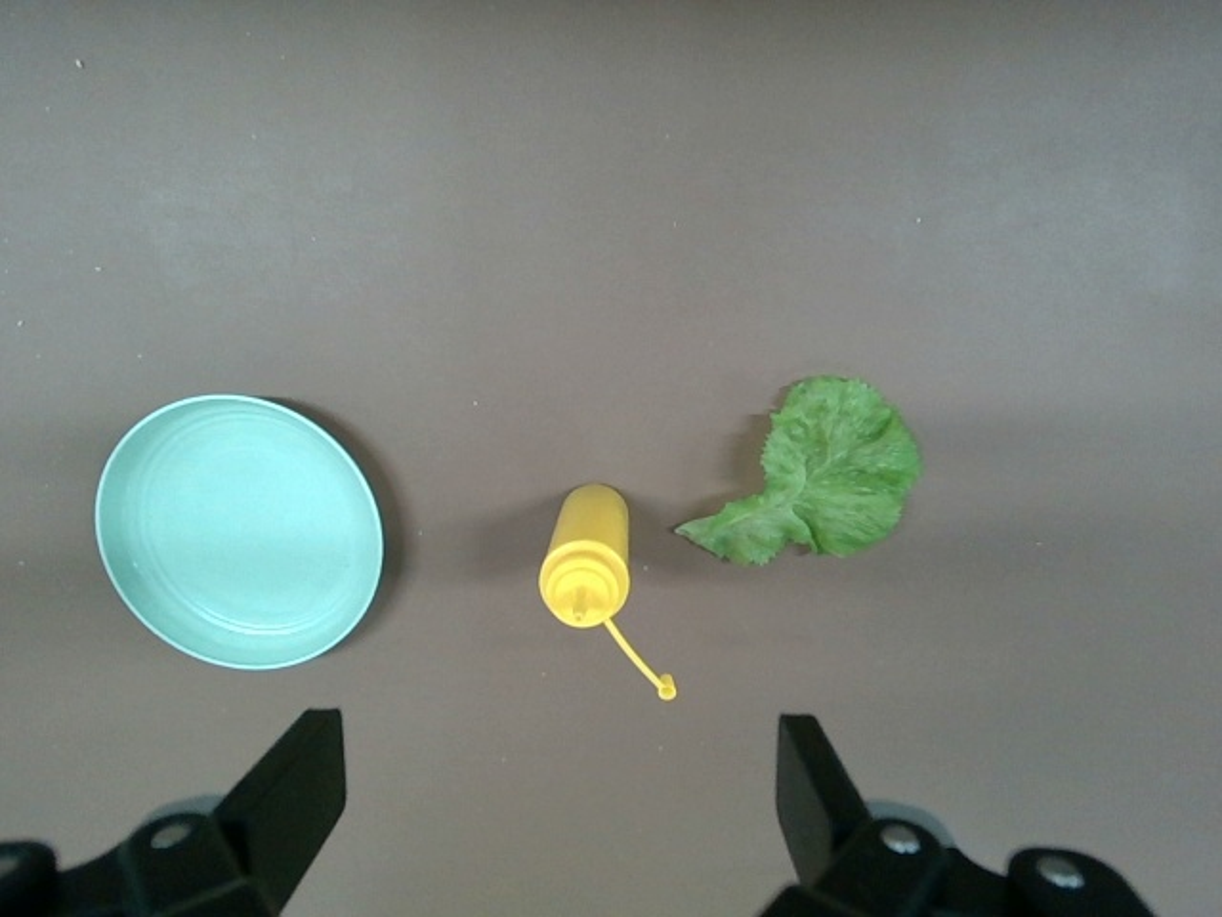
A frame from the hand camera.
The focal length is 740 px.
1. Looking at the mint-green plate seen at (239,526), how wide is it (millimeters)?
196 mm.
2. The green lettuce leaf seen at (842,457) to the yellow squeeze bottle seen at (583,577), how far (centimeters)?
22.3 cm.
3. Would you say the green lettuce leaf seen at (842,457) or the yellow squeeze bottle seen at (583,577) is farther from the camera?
The green lettuce leaf.
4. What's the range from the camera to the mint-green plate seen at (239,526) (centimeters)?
52.3 cm.
